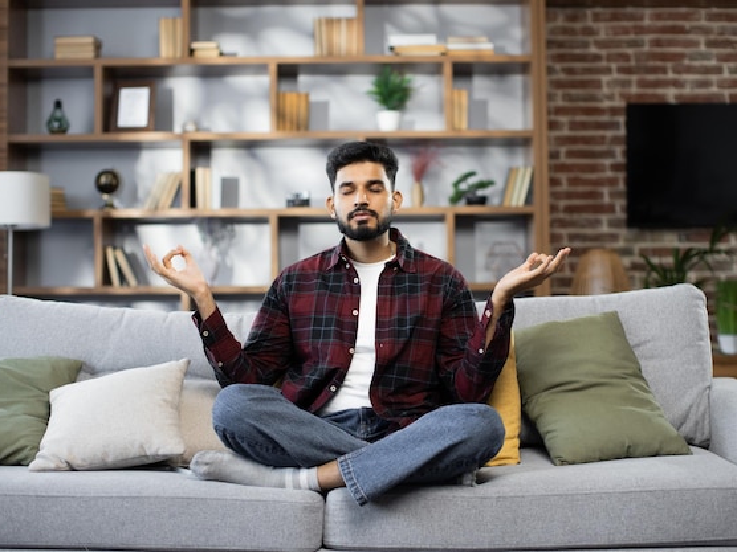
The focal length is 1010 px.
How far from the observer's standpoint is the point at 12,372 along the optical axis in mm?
2621

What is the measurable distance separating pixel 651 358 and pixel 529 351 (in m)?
0.35

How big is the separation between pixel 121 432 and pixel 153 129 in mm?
2817

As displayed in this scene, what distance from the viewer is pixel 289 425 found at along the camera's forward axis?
2.23 m

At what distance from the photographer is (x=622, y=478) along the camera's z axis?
7.23ft

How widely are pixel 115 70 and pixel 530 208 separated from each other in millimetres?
2124

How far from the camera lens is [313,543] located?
2145 millimetres

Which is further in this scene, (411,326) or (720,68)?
(720,68)

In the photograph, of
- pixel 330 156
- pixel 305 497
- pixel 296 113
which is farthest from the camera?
pixel 296 113

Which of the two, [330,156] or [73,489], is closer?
[73,489]

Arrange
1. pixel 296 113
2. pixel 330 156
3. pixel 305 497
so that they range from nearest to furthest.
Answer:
1. pixel 305 497
2. pixel 330 156
3. pixel 296 113

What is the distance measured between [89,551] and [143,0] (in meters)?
3.48

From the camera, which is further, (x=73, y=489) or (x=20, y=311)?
(x=20, y=311)

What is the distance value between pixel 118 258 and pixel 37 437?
2478 millimetres

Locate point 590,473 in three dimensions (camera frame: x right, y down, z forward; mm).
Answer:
(490, 436, 2244)

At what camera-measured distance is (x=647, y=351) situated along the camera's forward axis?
2.73m

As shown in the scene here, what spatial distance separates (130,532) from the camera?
2.17 meters

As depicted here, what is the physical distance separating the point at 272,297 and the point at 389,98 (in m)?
2.47

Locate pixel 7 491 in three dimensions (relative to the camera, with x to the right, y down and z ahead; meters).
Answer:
(-0.80, 0.48, 2.23)

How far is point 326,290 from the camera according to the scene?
2.63 meters

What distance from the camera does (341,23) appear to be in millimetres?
4909

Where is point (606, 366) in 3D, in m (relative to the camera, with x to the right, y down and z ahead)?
(0.61, 0.23, 2.59)

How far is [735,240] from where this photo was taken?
18.1ft
